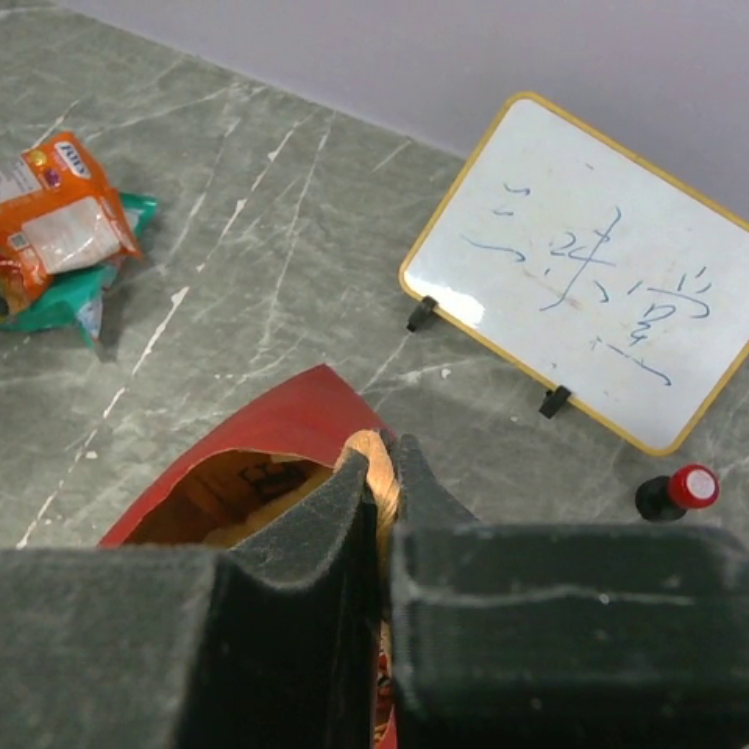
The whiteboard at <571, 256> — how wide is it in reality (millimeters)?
Around 211 mm.

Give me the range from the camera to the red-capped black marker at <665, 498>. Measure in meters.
Around 0.522 m.

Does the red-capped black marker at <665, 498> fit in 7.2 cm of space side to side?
Yep.

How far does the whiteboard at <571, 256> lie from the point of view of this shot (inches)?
Around 21.6 in.

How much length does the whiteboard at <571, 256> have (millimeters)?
Around 300 mm.

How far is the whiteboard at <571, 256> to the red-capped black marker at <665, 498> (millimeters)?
Around 225 mm.

